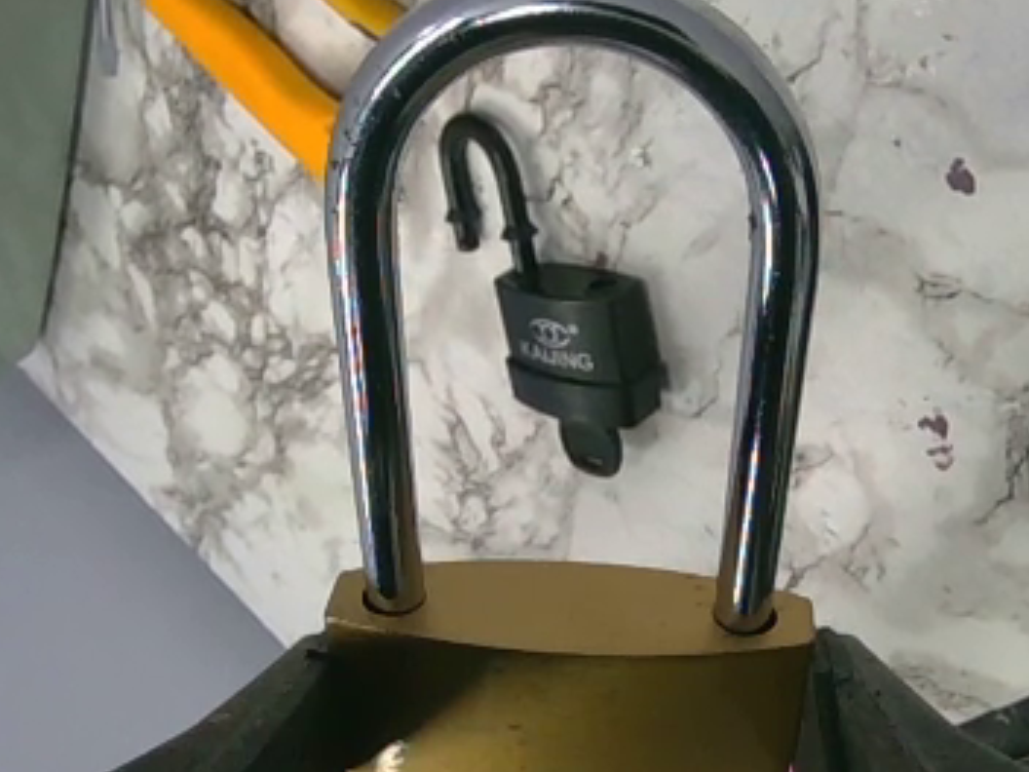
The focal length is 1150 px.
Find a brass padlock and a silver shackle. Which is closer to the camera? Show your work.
Brass padlock: at (583, 720), depth ≈ 13.4 cm
Silver shackle: at (536, 4), depth ≈ 9.1 cm
Comparison: 9.1 < 13.4
Answer: silver shackle
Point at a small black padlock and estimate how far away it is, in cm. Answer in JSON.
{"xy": [583, 331], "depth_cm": 37.8}
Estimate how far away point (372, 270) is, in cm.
10.7
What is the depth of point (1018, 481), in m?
0.336
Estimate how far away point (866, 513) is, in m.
0.382
